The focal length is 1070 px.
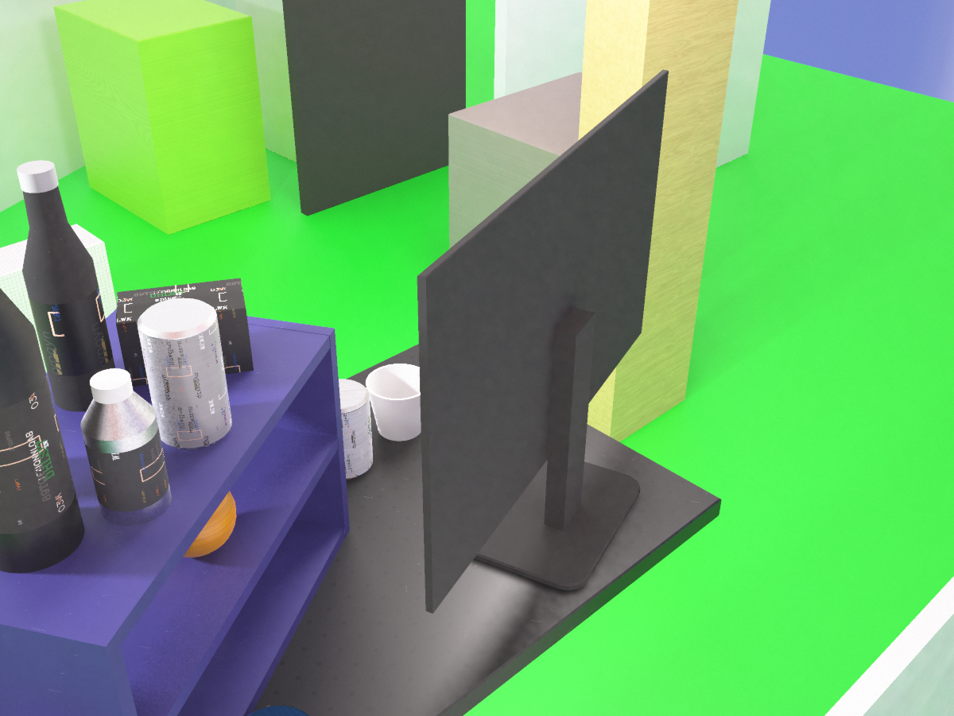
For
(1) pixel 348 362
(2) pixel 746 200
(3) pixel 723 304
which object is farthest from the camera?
(2) pixel 746 200

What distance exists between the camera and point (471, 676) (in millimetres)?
1096

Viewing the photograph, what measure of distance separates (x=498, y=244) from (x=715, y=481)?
71.59 inches

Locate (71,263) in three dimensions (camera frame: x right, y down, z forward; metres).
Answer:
(-0.353, -0.082, 0.934)

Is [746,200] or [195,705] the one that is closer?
[195,705]

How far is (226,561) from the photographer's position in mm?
1025

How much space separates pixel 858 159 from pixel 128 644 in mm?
4071

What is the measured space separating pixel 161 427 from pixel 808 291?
2847 mm

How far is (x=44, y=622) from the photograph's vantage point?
779 mm

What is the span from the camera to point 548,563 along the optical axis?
1222 mm

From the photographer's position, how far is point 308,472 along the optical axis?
1140 mm

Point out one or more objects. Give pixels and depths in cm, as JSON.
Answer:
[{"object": "bottle", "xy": [125, 451], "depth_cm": 83.1}]

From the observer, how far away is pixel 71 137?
13.724ft

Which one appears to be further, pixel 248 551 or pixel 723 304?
pixel 723 304

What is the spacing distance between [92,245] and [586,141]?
1.814 meters

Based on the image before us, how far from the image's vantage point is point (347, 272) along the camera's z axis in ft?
11.586

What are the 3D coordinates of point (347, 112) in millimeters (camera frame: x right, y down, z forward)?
(-462, -878, 3836)

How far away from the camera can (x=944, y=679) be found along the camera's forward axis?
3.262ft
